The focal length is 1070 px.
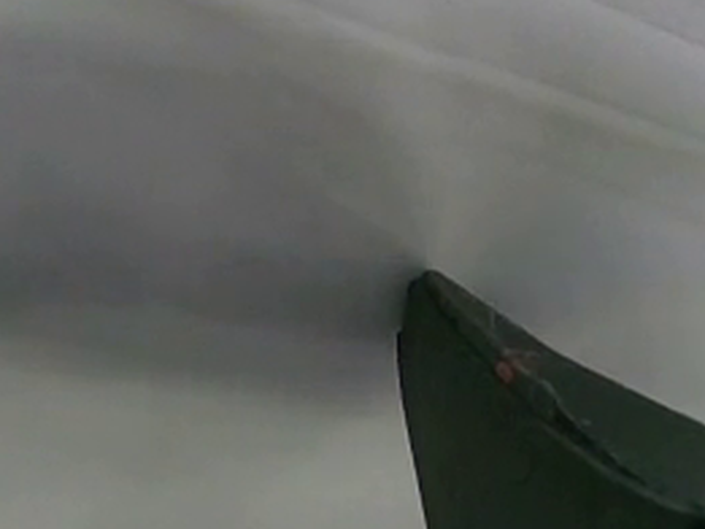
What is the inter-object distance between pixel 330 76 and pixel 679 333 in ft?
0.217

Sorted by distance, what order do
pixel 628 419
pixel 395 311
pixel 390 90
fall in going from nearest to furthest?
pixel 628 419
pixel 390 90
pixel 395 311

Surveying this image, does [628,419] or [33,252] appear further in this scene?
[33,252]

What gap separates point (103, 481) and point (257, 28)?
8.3cm

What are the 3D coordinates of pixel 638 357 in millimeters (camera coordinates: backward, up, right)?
(-166, -13, 41)

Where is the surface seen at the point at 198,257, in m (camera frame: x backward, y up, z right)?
(-0.149, 0.001, -0.022)

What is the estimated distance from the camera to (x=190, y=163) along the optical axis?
0.460 ft

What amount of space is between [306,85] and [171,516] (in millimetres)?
82

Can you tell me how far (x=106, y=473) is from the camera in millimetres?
172

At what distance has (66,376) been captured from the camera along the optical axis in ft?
0.524

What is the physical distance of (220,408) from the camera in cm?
16.6

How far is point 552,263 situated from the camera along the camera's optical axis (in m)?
0.154

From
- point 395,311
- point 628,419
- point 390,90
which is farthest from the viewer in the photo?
point 395,311

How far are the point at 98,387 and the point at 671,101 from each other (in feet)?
0.298

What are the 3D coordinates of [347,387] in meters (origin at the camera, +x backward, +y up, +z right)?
(-0.165, -0.018, -0.001)

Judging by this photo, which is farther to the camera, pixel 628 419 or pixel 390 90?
pixel 390 90

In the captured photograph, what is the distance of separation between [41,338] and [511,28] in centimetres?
8.0

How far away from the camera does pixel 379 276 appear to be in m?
0.153

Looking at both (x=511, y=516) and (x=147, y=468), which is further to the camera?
(x=147, y=468)

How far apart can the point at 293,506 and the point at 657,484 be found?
10.7 centimetres

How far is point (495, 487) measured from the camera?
0.106m

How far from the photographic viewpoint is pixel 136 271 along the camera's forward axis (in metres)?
0.150

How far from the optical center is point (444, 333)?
0.125 meters
